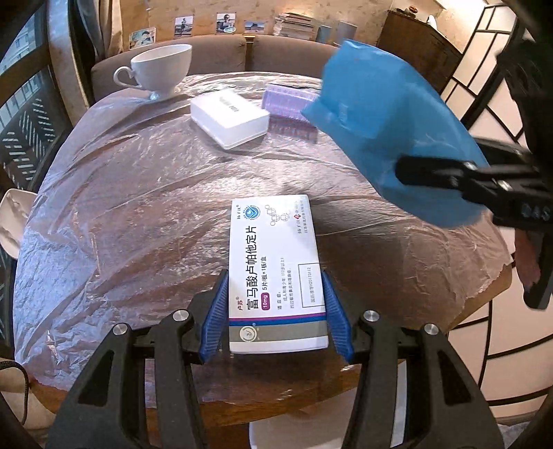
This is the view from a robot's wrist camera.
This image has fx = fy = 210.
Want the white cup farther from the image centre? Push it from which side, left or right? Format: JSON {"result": "right"}
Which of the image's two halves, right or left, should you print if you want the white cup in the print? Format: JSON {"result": "left"}
